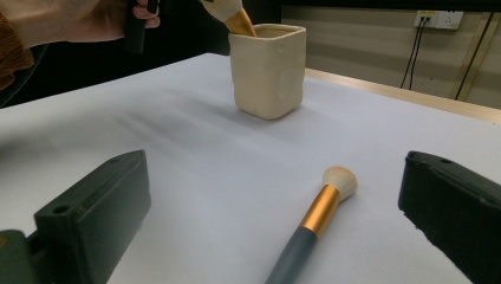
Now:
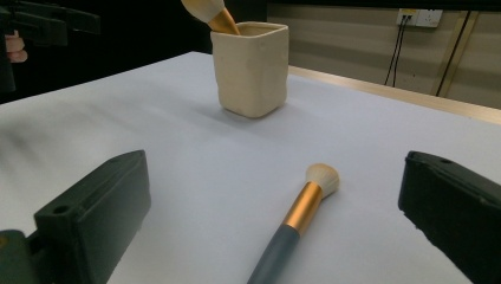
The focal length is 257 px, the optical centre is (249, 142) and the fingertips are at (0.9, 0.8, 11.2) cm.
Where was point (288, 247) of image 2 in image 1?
[305, 250]
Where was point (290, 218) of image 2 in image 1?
[307, 220]
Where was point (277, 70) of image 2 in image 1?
[293, 72]
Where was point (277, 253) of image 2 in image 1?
[294, 256]
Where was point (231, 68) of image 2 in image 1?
[248, 69]
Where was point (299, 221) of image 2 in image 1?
[317, 224]
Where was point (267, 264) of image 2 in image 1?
[285, 266]
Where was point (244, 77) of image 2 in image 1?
[261, 79]
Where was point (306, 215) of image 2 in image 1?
[324, 218]
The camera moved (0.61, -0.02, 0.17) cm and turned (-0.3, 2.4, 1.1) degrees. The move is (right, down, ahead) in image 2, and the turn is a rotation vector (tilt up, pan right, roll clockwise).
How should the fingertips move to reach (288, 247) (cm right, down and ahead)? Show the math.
In image 1: (305, 250)
Lens distortion: small
With the camera's turn undone = (305, 250) rotated by (0.3, -2.4, -1.1) degrees = (296, 247)
Parallax in x = 296 - 288 = 8 px, too small to triangulate
Depth by eye: about 17.3 cm
Right of the camera = (x - centre x) * depth / focal length = (288 - 249) * 17.3 / 257 = 2.6 cm
Down from the camera = (y - centre y) * depth / focal length = (247 - 142) * 17.3 / 257 = 7.1 cm
From the fingertips = (right, down, depth) - fingertips = (2.6, 7.1, 17.3) - (0.9, 0.8, 11.2) = (1.7, 6.3, 6.1) cm
Between the fingers? no
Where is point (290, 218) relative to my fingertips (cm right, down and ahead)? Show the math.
In image 1: (307, 220)
Lens distortion: small
With the camera's turn undone = (307, 220) rotated by (0.3, -2.4, -1.1) degrees = (297, 217)
Parallax in x = 297 - 290 = 7 px, too small to triangulate
Depth by eye: about 18.9 cm
Right of the camera = (x - centre x) * depth / focal length = (290 - 249) * 18.9 / 257 = 3.0 cm
Down from the camera = (y - centre y) * depth / focal length = (218 - 142) * 18.9 / 257 = 5.6 cm
From the fingertips = (right, down, depth) - fingertips = (3.0, 5.6, 18.9) - (0.9, 0.8, 11.2) = (2.1, 4.8, 7.7) cm
Between the fingers? no
